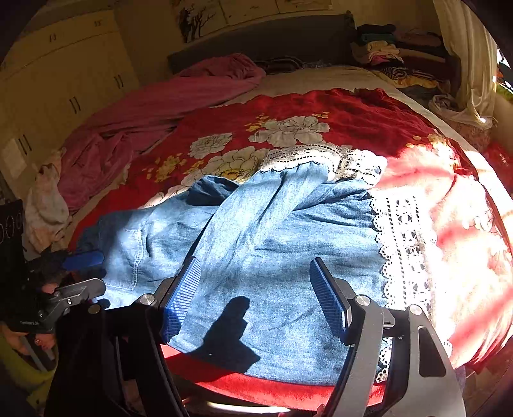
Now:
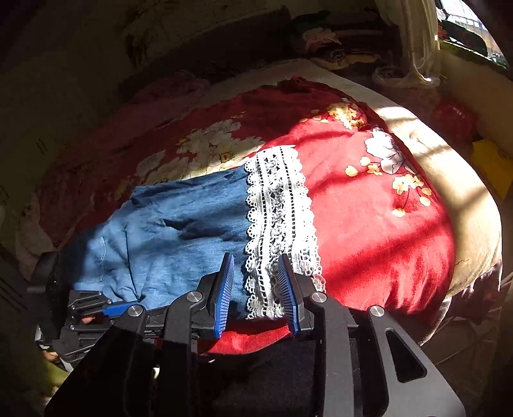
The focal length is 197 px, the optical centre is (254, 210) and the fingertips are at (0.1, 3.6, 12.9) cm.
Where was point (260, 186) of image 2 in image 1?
[391, 236]
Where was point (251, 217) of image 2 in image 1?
[386, 271]
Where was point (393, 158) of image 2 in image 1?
[487, 214]
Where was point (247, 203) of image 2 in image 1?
[381, 254]
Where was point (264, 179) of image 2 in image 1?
[395, 228]
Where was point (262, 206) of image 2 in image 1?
[398, 261]
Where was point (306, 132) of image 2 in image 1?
[419, 163]
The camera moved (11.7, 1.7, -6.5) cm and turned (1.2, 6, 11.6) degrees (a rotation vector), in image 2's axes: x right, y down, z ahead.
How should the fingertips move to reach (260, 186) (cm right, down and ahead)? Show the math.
Same point in image 1: (391, 236)
Lens distortion: too large to triangulate
Estimated depth ≈ 23.0 cm
Right of the camera = (x − centre x) × depth ÷ focal length = (260 − 254) × 23.0 ÷ 197 = 0.7 cm
Down from the camera = (y − centre y) × depth ÷ focal length = (186 − 210) × 23.0 ÷ 197 = -2.8 cm
Offset = (right, down, depth) − fingertips = (0.7, -2.8, 23.0) − (0.1, 3.6, 12.9) = (0.6, -6.4, 10.1) cm
Between the fingers? no
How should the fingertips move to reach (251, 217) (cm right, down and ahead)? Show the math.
Same point in image 1: (386, 271)
Lens distortion: too large to triangulate
Estimated depth ≈ 21.4 cm
Right of the camera = (x − centre x) × depth ÷ focal length = (251 − 254) × 21.4 ÷ 197 = -0.3 cm
Down from the camera = (y − centre y) × depth ÷ focal length = (217 − 210) × 21.4 ÷ 197 = 0.8 cm
Offset = (right, down, depth) − fingertips = (-0.3, 0.8, 21.4) − (0.1, 3.6, 12.9) = (-0.4, -2.8, 8.5) cm
Between the fingers? no
